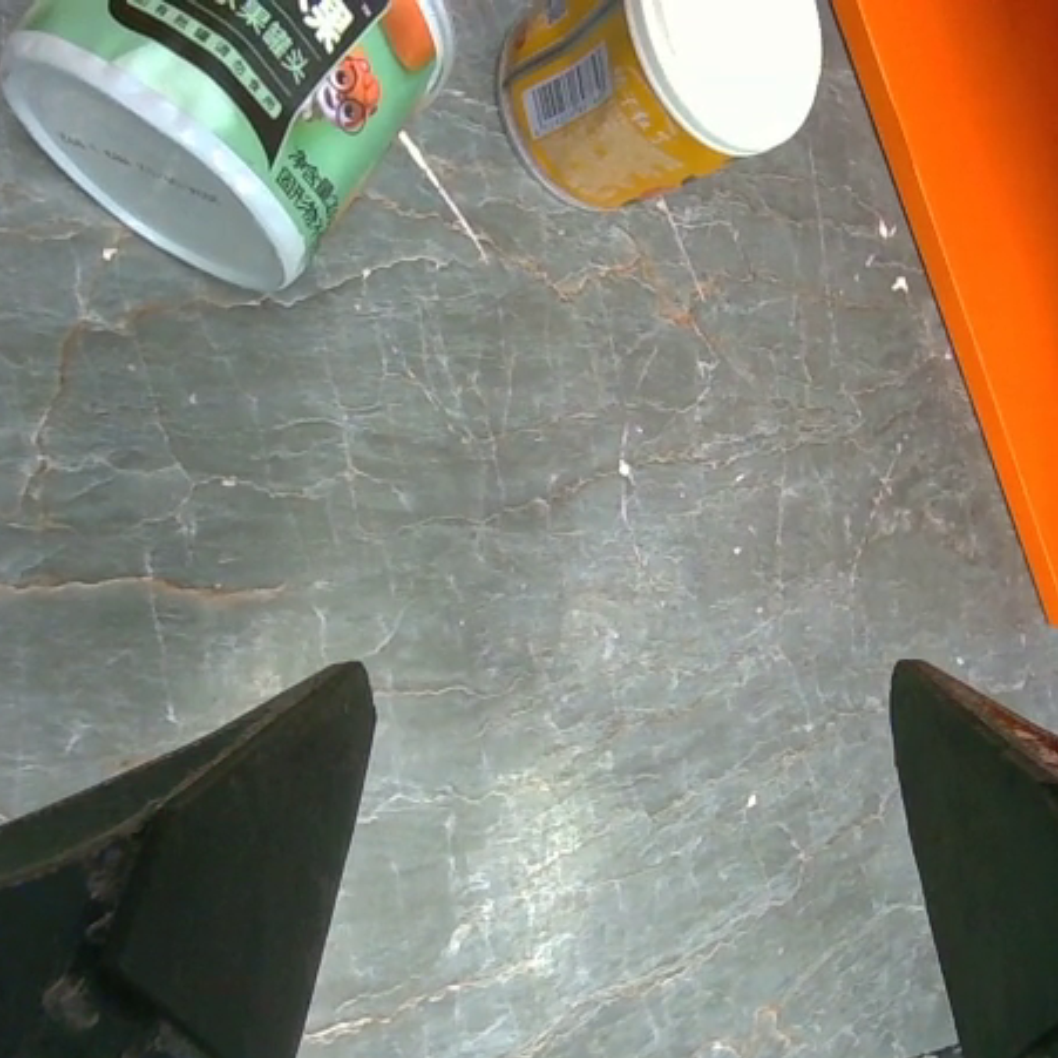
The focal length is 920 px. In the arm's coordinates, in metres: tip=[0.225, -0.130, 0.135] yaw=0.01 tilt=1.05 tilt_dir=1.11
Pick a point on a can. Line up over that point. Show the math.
Can: at (629, 99)
Where the gripper would land: (336, 635)
Gap right in the picture: about 0.056 m
Gap up in the picture: about 0.140 m
Picture right, in the arm's axes = (cos(yaw), sin(yaw)) = (cos(0.01), sin(0.01)) = (1.000, 0.010)
Picture up, in the arm's axes = (-sin(yaw), cos(yaw)) = (-0.010, 1.000)
Move = gap right * picture right + gap up * picture up = 0.056 * (1.000, 0.010) + 0.140 * (-0.010, 1.000) = (0.055, 0.141) m
New position = tip + move = (0.225, -0.130) + (0.055, 0.141) = (0.280, 0.011) m
Length of the move = sqrt(0.055^2 + 0.141^2) = 0.151 m
Lined up to begin with (within 0.02 m)? 0.151 >= 0.02, so no
